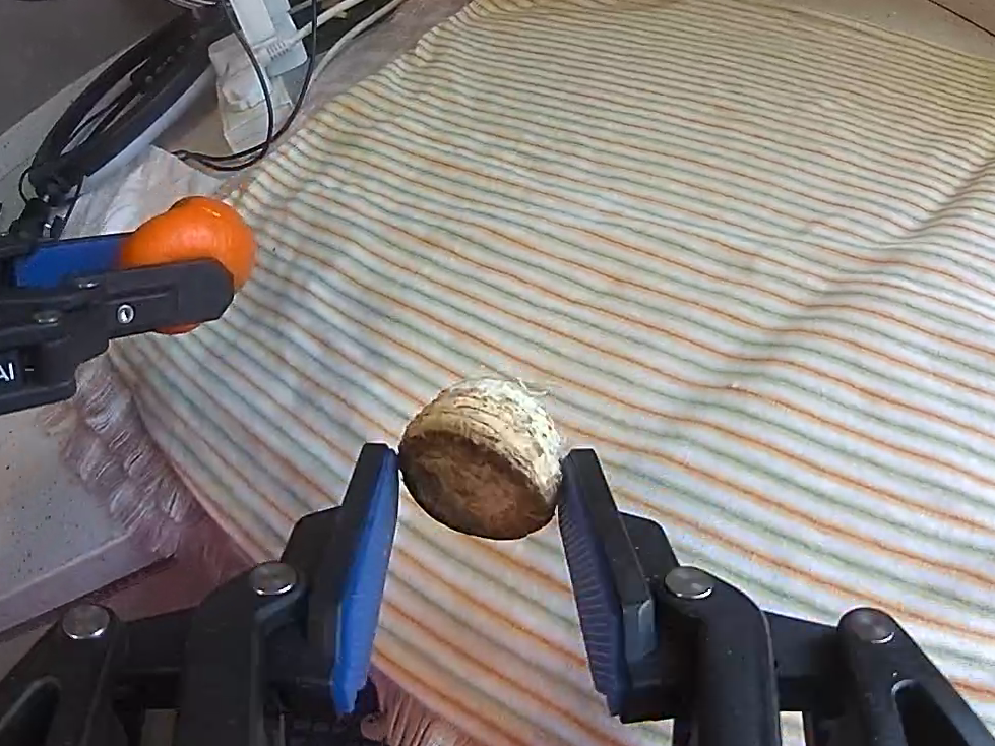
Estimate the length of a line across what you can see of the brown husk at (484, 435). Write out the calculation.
Physical span ≈ 3.3 cm
Edge pixels: (464, 534), (497, 377)
Span in pixels = √((497 − 464)² + (534 − 377)²) = 160 px
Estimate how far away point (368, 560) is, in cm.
8.5
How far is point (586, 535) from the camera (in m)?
0.092
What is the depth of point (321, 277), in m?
0.319
